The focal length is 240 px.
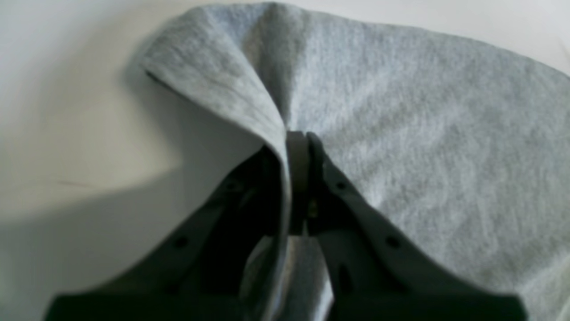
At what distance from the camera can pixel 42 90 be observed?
9.6 centimetres

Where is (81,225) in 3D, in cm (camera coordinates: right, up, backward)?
(-8.1, -2.5, -9.3)

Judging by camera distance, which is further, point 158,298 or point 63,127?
point 63,127

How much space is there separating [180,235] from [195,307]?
0.026 metres

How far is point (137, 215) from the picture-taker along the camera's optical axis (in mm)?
99

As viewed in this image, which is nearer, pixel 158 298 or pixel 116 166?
pixel 158 298

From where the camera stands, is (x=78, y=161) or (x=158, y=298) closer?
(x=158, y=298)

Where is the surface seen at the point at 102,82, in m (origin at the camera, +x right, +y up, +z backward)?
(-0.081, 0.035, -0.104)

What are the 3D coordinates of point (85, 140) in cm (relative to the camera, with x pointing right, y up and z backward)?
(-8.4, 0.9, -9.8)

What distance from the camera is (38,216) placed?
90 mm

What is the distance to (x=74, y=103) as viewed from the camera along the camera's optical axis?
0.099m

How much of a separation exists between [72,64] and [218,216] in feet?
0.316

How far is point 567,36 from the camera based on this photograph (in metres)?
0.203

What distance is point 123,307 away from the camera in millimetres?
41

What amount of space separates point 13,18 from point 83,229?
0.304 feet

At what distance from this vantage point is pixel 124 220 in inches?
3.83

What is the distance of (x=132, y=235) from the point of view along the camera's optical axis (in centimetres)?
9.7

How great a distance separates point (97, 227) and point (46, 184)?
0.025 meters

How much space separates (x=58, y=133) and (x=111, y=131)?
0.018 metres

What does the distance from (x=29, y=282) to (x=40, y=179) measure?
0.039 m

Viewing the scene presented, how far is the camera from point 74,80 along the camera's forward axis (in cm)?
10.0
